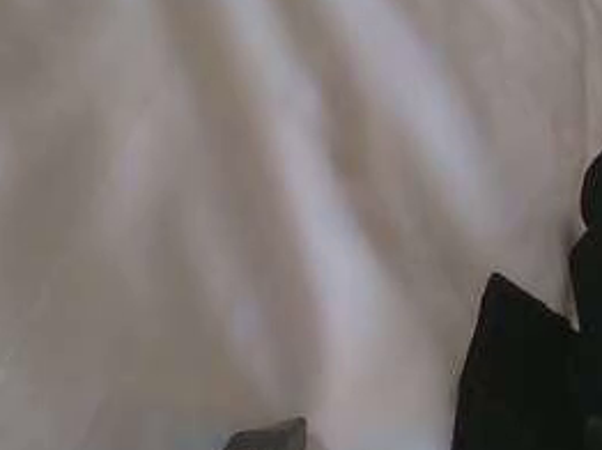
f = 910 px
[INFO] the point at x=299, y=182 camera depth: 27.0 cm
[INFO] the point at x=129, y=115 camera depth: 24.6 cm
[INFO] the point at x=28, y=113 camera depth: 22.4 cm
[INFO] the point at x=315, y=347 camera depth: 23.1 cm
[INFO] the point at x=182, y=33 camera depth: 28.4 cm
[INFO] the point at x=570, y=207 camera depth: 33.9 cm
